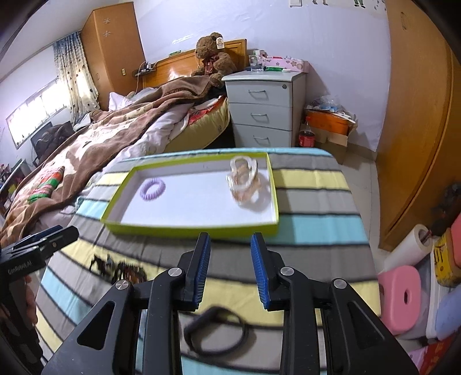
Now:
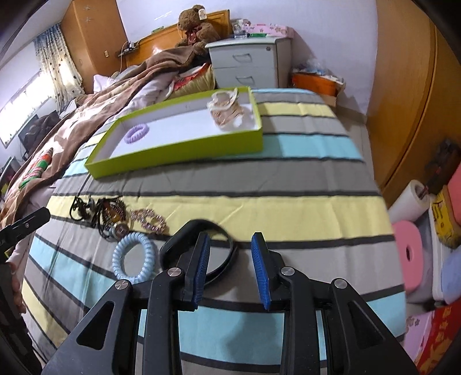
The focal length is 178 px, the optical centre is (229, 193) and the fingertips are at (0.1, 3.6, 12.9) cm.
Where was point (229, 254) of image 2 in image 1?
[241, 337]
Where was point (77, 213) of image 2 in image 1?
[96, 268]
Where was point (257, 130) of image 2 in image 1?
[274, 223]
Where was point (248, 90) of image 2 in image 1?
[266, 155]
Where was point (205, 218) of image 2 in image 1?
[221, 303]
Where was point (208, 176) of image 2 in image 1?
[225, 259]
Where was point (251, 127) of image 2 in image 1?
[269, 214]
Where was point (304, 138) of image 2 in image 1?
[317, 219]
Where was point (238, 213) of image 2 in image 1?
[250, 300]
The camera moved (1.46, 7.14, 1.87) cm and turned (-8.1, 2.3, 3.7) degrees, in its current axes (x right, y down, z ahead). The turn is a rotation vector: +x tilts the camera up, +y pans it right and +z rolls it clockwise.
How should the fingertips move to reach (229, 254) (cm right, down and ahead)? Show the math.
Same point in image 1: (241, 337)
Lens distortion: too large to triangulate
Estimated depth ≈ 13.6 cm
Right of the camera ≈ 0.0 cm
Down from the camera ≈ 4.9 cm
Offset = (right, down, depth) - fingertips = (0.0, 4.9, 13.6) - (0.1, 3.6, 12.9) = (-0.1, 1.3, 0.7) cm
If I closed now, would that point be between the fingertips? maybe
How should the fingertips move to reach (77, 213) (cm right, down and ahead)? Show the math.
Same point in image 1: (96, 268)
Lens distortion: too large to triangulate
Estimated depth ≈ 20.1 cm
Right of the camera ≈ -23.8 cm
Down from the camera ≈ 3.1 cm
Offset = (right, down, depth) - fingertips = (-23.8, 3.1, 20.1) - (0.1, 3.6, 12.9) = (-23.9, -0.5, 7.2) cm
If I closed now, would that point be between the fingertips? no
